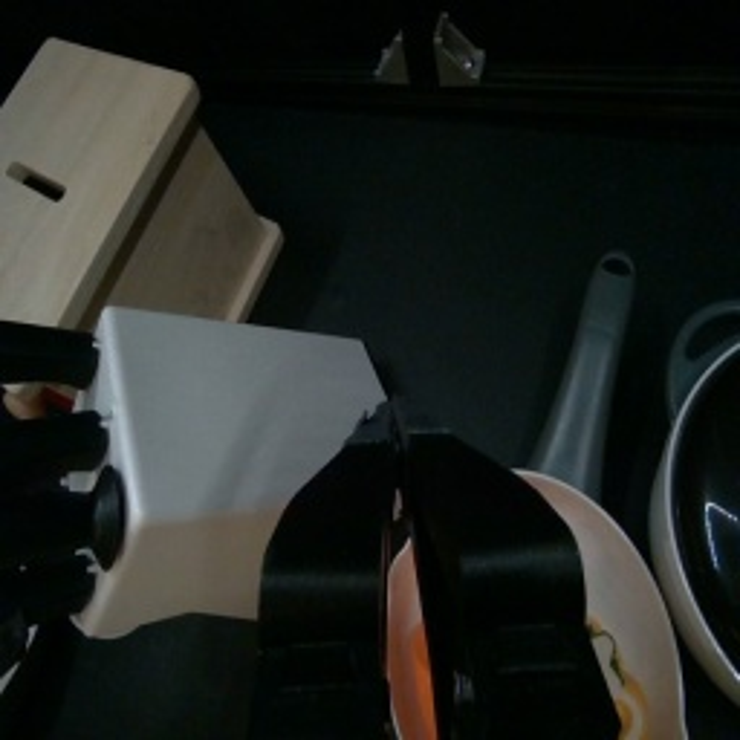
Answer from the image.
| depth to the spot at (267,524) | 161mm |
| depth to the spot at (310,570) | 71mm |
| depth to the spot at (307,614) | 70mm |
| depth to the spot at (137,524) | 130mm |
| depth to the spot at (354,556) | 73mm |
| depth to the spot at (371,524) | 80mm |
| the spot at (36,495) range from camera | 125mm |
